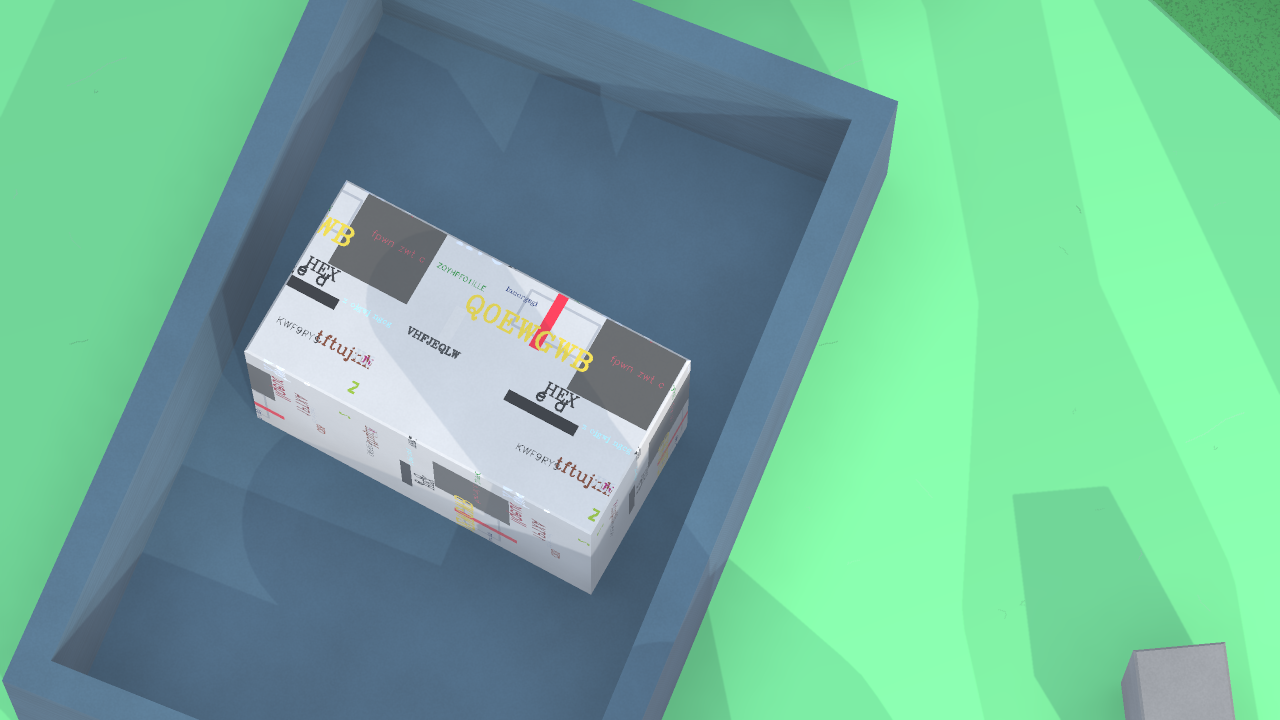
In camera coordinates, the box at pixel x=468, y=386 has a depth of one hundred eighty-two centimetres.
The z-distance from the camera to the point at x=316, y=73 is one hundred eighty-seven centimetres.
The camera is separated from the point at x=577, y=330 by one hundred eighty-three centimetres.
